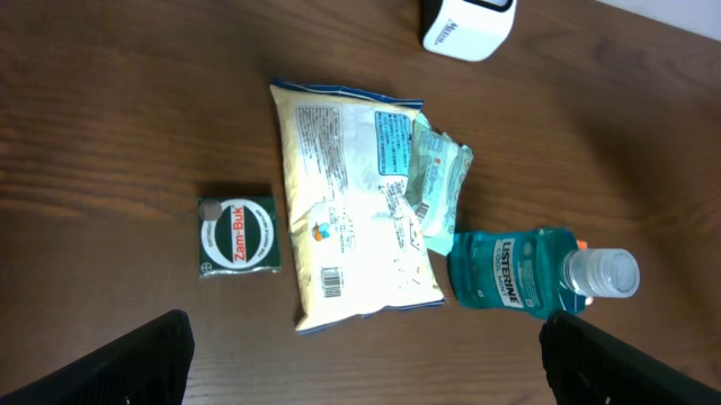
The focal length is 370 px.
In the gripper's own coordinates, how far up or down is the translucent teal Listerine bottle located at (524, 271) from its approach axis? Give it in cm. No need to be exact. Down 10 cm
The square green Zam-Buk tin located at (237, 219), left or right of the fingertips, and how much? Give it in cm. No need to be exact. Left 10 cm
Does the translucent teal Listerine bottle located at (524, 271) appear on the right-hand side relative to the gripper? Yes
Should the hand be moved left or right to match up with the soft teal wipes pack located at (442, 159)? Right
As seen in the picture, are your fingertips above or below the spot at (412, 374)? Above
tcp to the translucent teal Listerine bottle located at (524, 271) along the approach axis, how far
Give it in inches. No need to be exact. About 6 in
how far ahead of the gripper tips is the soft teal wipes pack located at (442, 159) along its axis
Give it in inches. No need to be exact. About 11 in
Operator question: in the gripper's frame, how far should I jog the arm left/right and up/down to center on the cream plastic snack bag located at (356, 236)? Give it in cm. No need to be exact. Left 1 cm and down 9 cm
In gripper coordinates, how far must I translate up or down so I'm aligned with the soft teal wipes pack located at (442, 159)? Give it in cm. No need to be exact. Down 5 cm
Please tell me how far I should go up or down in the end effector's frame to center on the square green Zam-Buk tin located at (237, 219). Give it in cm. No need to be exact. Down 7 cm
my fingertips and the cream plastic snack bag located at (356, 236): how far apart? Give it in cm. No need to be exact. About 21 cm
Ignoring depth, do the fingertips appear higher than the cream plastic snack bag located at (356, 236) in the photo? No
